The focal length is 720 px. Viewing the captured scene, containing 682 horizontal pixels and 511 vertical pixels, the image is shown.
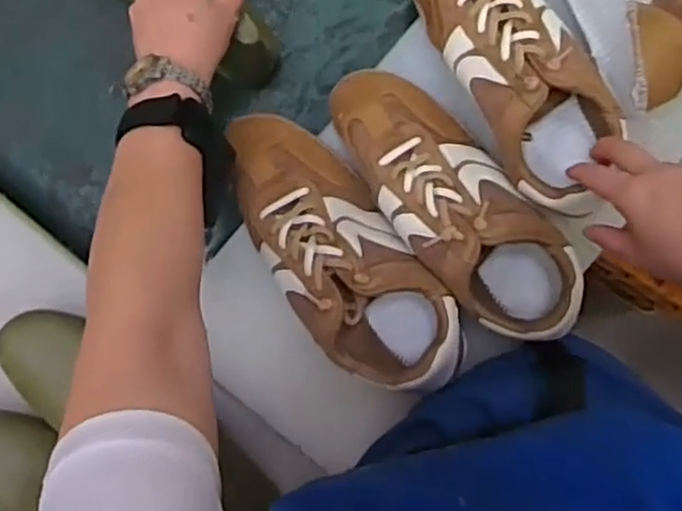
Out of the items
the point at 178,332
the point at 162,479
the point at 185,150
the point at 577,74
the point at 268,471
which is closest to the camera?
the point at 162,479

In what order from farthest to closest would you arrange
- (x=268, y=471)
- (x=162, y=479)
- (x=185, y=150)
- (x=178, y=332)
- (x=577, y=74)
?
(x=268, y=471)
(x=577, y=74)
(x=185, y=150)
(x=178, y=332)
(x=162, y=479)

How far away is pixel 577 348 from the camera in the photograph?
24.00 inches

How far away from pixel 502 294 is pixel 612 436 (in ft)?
0.951

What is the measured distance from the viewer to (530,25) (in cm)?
54.1

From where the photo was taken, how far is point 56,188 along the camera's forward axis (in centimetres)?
63.6

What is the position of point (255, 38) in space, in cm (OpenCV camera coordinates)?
(-6.5, -16.7, 55.7)

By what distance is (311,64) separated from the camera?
0.646 metres

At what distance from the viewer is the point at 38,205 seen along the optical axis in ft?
2.086

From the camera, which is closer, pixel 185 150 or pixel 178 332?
pixel 178 332

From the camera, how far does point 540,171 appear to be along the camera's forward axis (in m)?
0.581

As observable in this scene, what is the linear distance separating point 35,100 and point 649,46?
1.654ft

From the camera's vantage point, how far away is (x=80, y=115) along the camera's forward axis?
63.3 cm

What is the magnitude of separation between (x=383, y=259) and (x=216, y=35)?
0.660 ft

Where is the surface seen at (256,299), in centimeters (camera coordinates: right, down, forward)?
(-6.8, 3.5, 58.5)

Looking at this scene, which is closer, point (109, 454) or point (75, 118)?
point (109, 454)

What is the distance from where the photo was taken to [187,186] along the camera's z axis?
440 mm

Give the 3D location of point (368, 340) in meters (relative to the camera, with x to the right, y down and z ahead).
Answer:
(0.022, 0.068, 0.583)

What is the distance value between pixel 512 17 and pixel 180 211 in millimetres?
297

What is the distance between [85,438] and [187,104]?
0.227 meters

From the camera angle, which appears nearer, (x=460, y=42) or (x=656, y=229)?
(x=656, y=229)

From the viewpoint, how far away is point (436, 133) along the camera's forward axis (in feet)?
1.863

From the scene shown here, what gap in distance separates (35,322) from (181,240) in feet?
0.755
